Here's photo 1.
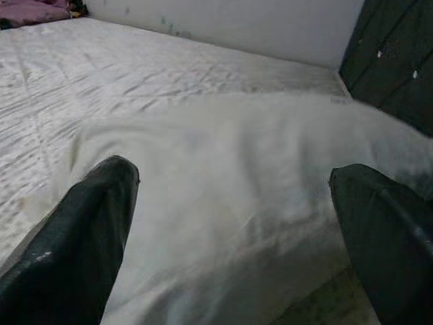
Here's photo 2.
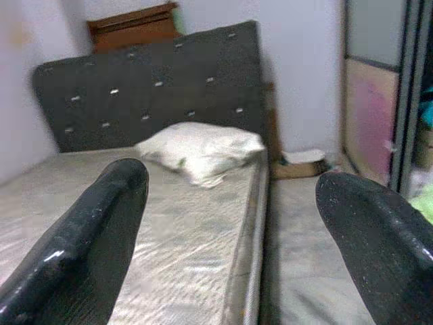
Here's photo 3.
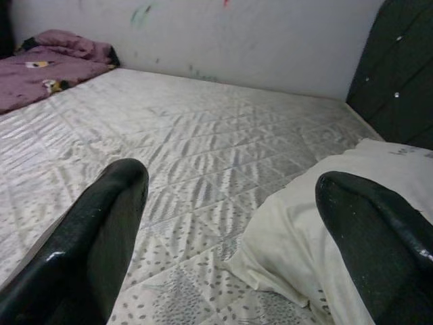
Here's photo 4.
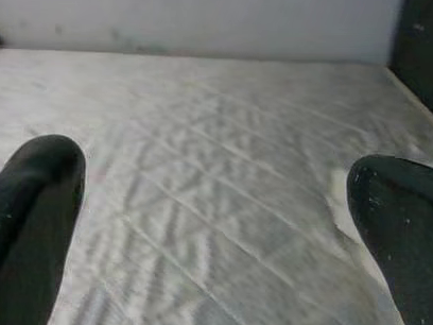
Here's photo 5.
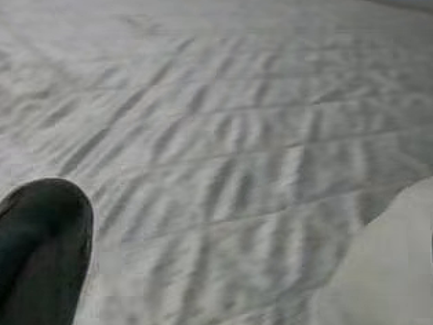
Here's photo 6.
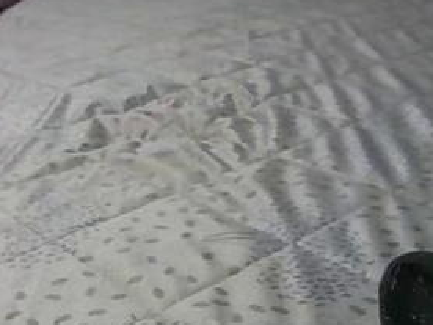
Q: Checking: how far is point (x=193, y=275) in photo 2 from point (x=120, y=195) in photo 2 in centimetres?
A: about 57 cm
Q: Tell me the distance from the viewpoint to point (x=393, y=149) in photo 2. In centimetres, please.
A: about 94 cm
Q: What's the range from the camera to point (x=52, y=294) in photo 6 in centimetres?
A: about 33 cm
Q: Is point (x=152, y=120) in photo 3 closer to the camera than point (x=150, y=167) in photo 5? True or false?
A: false
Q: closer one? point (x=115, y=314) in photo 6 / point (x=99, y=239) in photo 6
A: point (x=115, y=314) in photo 6
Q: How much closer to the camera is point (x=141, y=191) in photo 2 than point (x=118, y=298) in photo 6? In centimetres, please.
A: 23 cm
